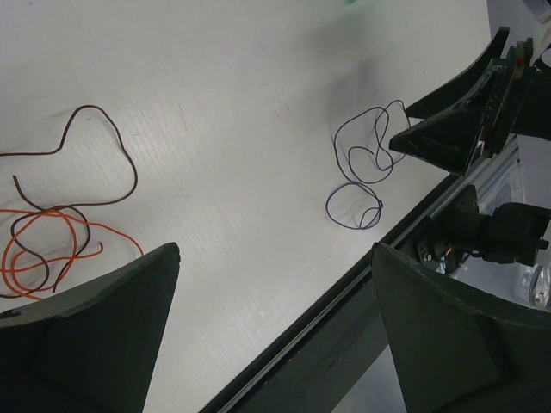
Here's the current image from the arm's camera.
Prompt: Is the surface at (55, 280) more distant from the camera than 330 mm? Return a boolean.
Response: False

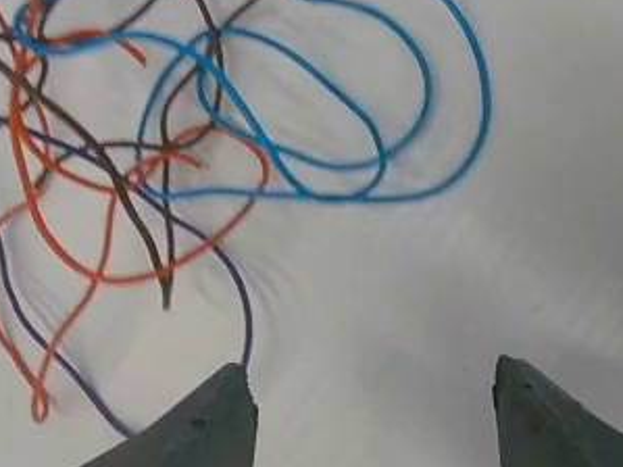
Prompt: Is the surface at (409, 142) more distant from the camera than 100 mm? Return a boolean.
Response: True

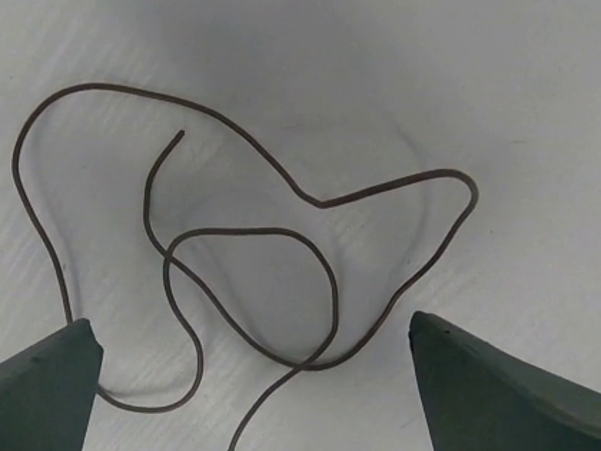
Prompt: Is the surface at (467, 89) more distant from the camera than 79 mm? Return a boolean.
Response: True

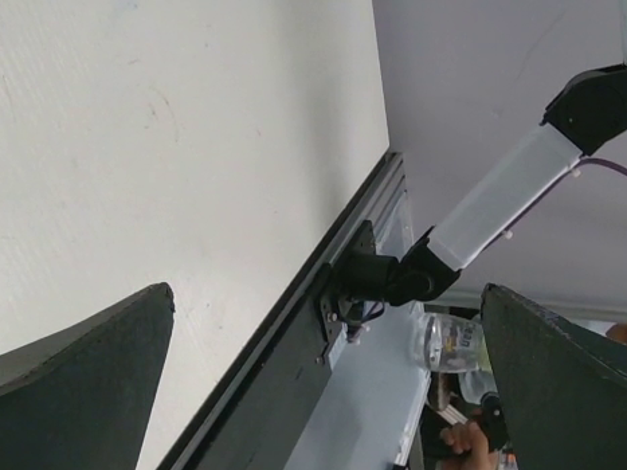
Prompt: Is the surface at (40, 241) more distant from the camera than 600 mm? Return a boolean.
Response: False

